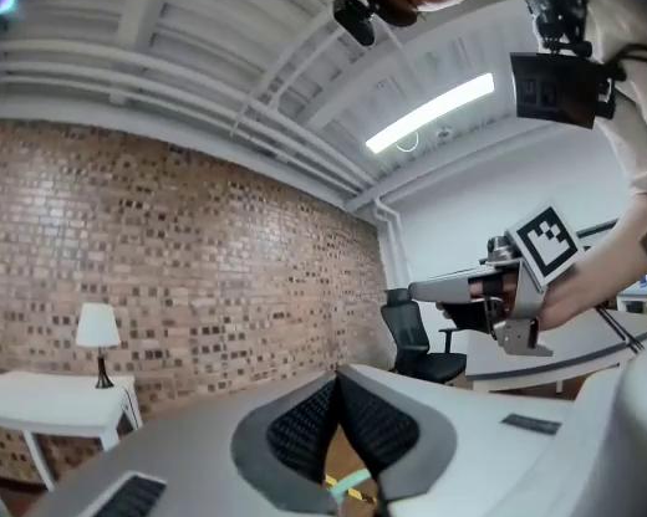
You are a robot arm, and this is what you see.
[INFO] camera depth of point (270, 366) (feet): 4.0
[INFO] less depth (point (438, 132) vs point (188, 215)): point (188, 215)
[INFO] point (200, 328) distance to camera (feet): 3.2
